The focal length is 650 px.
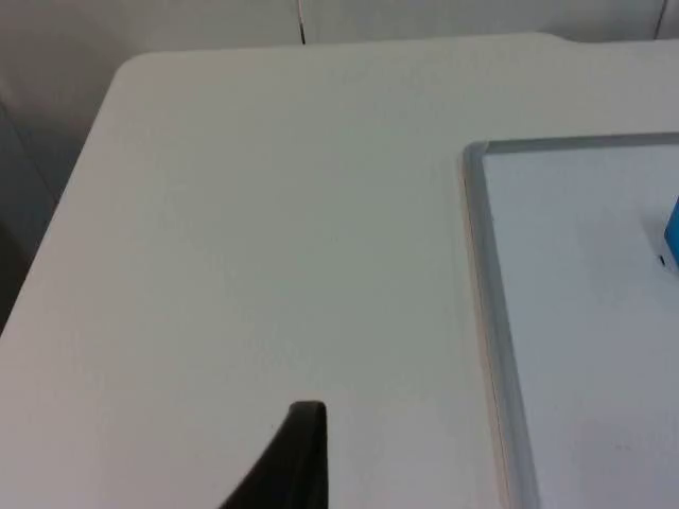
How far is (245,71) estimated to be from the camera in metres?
0.725

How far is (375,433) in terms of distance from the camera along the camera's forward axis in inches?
16.69

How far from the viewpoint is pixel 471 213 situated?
1.811ft

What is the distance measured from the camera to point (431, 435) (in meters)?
0.420

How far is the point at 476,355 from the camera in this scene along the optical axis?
1.502 ft

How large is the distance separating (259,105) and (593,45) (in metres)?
0.368

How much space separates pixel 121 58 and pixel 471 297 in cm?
52.5

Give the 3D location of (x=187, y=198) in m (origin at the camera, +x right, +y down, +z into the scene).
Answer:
(-0.141, -0.061, 0.588)

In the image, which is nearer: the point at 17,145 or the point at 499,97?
the point at 499,97

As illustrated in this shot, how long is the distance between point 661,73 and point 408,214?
0.327 m

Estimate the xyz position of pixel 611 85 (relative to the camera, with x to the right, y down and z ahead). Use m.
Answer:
(0.269, -0.182, 0.661)

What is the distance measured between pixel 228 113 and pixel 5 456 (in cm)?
38.7

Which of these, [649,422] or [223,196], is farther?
[223,196]

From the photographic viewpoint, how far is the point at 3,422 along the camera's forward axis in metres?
0.446

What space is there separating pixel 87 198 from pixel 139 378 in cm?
21.3

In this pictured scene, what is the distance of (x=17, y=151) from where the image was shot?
86.4cm

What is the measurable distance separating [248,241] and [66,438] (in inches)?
8.04

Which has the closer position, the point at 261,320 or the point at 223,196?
the point at 261,320

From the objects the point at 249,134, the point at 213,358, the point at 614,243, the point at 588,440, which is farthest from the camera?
the point at 249,134

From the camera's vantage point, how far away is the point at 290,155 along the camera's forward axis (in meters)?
0.622

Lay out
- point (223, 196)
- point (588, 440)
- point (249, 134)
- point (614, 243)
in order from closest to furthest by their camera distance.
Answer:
1. point (588, 440)
2. point (614, 243)
3. point (223, 196)
4. point (249, 134)

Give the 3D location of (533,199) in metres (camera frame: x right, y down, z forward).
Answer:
(0.161, -0.056, 0.556)

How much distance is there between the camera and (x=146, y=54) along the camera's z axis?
30.08 inches
